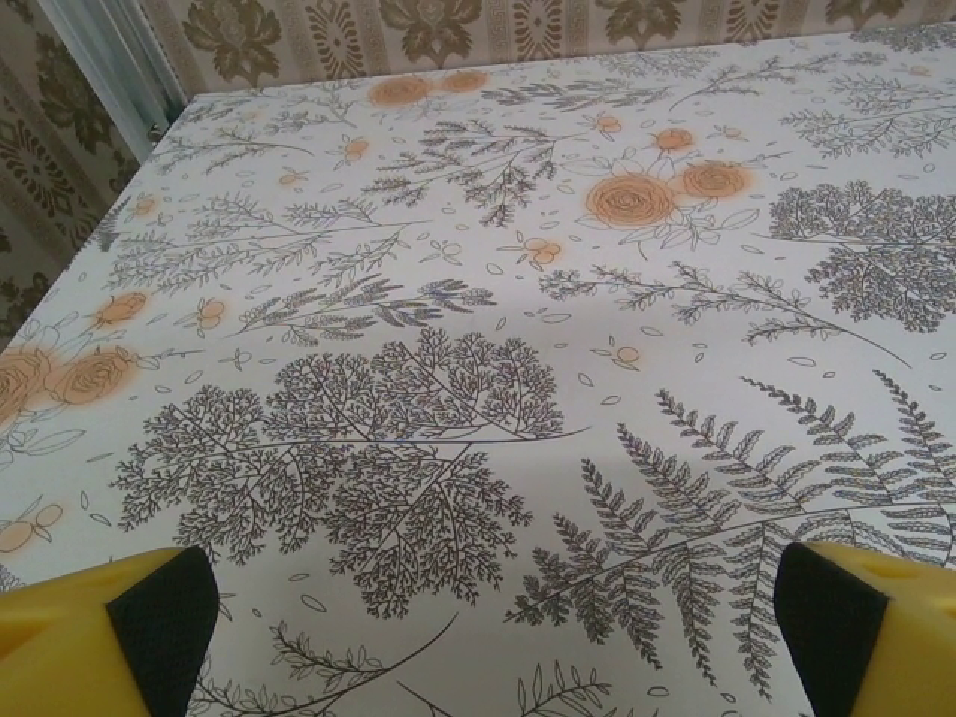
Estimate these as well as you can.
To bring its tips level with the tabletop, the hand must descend 2.8 in.
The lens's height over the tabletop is 6.5 in.
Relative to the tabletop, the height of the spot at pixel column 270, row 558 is 0.0 in.
